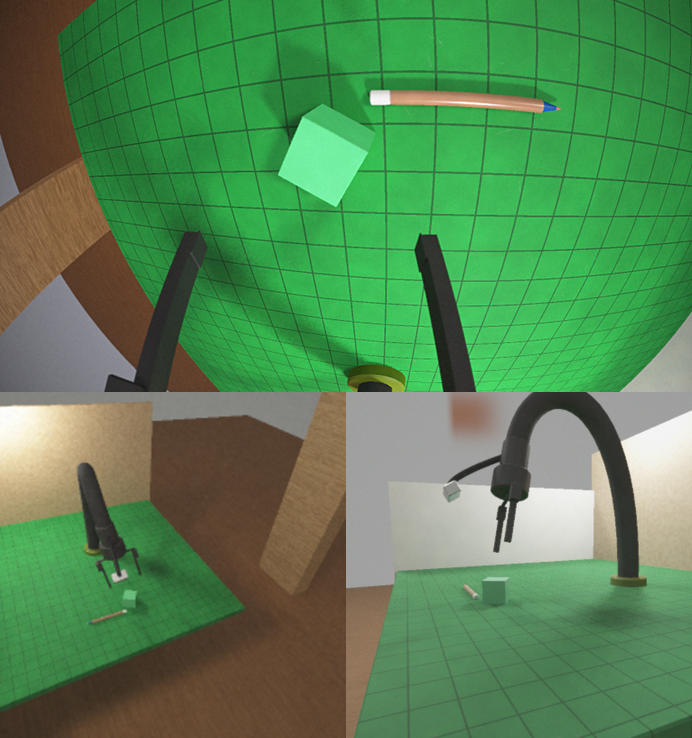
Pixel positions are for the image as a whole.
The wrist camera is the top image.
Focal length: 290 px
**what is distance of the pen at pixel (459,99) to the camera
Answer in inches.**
7 in

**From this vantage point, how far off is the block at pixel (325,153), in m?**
0.18 m

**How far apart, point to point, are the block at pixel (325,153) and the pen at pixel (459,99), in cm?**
10 cm

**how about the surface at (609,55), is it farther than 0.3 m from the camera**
no

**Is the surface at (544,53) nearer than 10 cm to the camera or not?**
no

